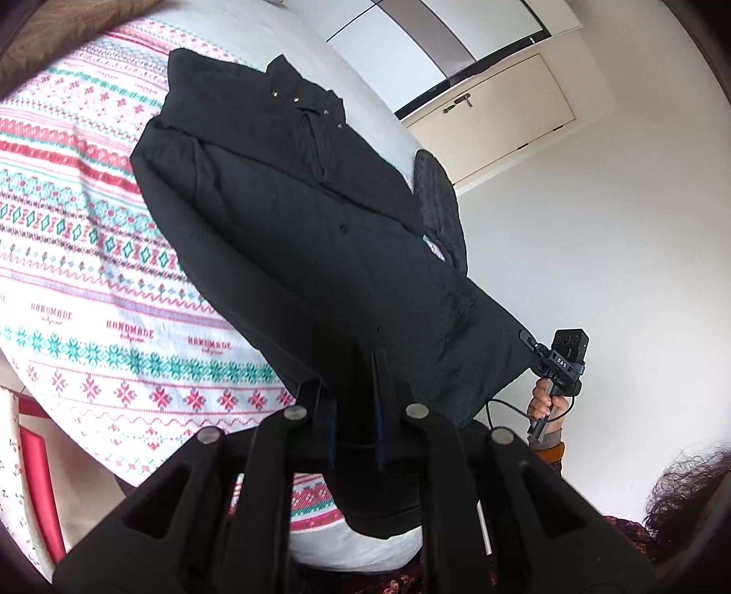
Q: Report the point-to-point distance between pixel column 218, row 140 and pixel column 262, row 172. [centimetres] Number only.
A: 6.7
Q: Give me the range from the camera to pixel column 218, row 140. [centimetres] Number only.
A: 25.6
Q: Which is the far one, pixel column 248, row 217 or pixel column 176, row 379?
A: pixel column 248, row 217
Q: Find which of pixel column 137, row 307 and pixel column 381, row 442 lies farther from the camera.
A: pixel column 137, row 307
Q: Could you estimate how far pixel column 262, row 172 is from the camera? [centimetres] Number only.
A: 29.9
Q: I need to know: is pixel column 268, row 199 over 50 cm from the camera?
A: No.
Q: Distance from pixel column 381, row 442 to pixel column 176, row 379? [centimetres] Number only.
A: 16.2
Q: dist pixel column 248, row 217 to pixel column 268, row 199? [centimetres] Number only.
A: 4.0
